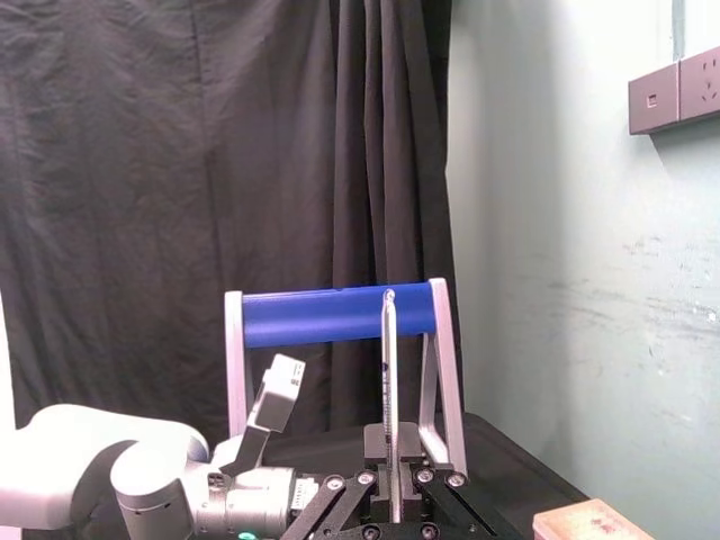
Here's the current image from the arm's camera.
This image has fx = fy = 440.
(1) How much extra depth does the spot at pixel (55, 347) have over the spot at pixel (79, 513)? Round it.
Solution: 0.9 m
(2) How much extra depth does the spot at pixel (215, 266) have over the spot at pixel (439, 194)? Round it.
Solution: 0.3 m
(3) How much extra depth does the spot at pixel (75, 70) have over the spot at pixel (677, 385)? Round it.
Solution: 0.5 m
